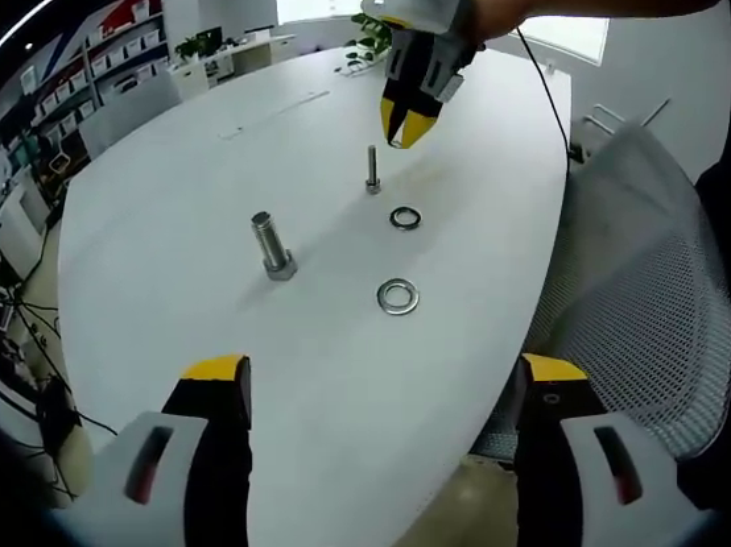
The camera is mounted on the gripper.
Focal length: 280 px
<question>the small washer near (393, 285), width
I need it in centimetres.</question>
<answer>It's about 3.6 centimetres across.</answer>
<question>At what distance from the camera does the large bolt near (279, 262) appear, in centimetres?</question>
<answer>It's 24.3 centimetres away.</answer>
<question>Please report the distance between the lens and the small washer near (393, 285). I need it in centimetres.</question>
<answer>24.8 centimetres from the camera.</answer>
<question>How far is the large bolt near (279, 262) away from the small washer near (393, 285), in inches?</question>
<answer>Looks like 4.2 inches.</answer>
